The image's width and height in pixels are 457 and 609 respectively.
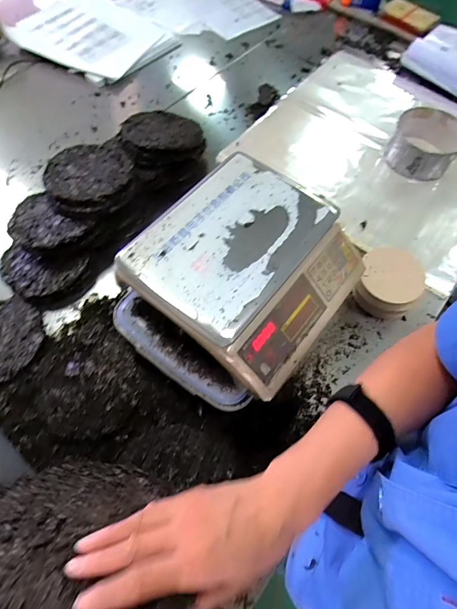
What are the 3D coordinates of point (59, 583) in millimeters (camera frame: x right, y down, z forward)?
(-124, 206, 265)

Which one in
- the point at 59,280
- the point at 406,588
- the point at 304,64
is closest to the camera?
the point at 406,588

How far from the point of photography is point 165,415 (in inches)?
26.77

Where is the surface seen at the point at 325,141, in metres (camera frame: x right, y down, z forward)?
(0.310, -0.520, 1.151)

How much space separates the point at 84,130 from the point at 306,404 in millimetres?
1000

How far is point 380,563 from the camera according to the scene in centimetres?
29.1

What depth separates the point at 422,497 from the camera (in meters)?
0.240

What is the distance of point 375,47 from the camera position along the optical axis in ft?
4.456

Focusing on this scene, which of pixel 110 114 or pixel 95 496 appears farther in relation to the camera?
pixel 110 114

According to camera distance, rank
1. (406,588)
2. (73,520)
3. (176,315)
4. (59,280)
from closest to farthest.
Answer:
(406,588)
(73,520)
(176,315)
(59,280)

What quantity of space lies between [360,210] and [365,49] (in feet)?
2.548

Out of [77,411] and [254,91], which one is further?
[254,91]

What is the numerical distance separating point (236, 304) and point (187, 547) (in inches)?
13.10

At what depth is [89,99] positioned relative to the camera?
1152 millimetres

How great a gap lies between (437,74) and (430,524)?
1585mm

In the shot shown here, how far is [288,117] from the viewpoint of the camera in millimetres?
1201

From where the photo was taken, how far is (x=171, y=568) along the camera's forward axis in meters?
0.247

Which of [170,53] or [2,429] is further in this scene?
[170,53]

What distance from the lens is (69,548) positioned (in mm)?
290

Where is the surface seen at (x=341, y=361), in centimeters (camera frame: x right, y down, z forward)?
(25.4, 12.9, 80.8)

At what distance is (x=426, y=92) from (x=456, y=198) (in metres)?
0.531

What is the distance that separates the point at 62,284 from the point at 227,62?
104.3 centimetres

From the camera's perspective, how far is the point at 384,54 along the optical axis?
1.382 m
